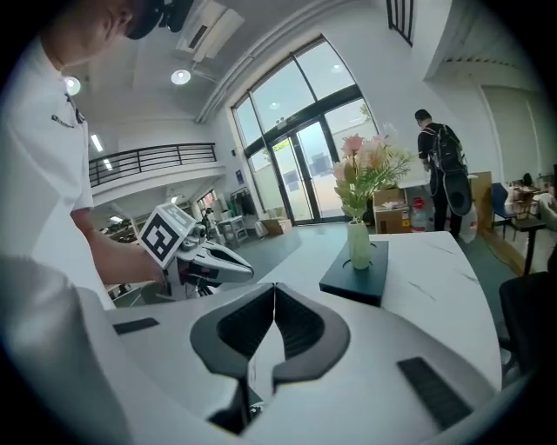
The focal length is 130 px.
Depth to pixel x=371, y=146, please. Measure in feet. Reply in plain English.

I'd estimate 0.6 feet.

Okay, how far behind pixel x=159, y=160 does pixel x=172, y=197 sit? Measure in feet. Reply in plain English.

It's 5.3 feet farther away.

i need the depth for pixel x=268, y=100
Measure in feet. Reply in plain English.

Roughly 9.3 feet.

What's the additional depth of pixel x=226, y=127 compared with pixel x=288, y=121? Measure in feet. Reply in plain English.

Depth difference is 3.1 feet.

Give me the direct distance from pixel x=226, y=127 to pixel x=371, y=146. Measure in feet. Reply in plain English.

My estimate is 16.3 feet.

What's the range from the camera to pixel x=377, y=275? Measure in feet. Reply in plain English.

Close to 0.8 feet.

